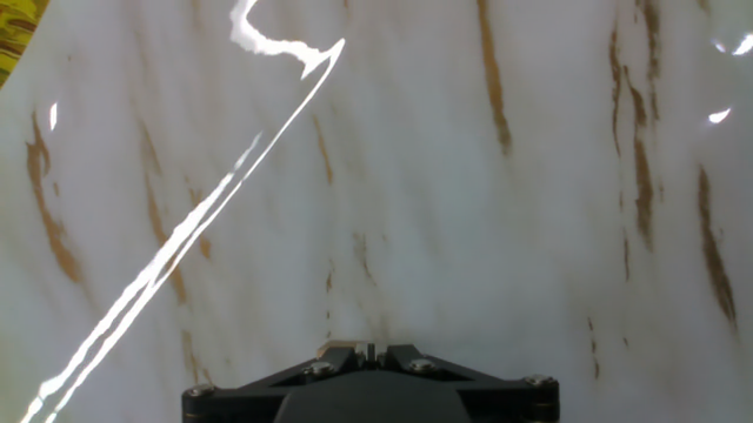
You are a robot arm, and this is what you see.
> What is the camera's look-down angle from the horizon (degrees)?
75 degrees.
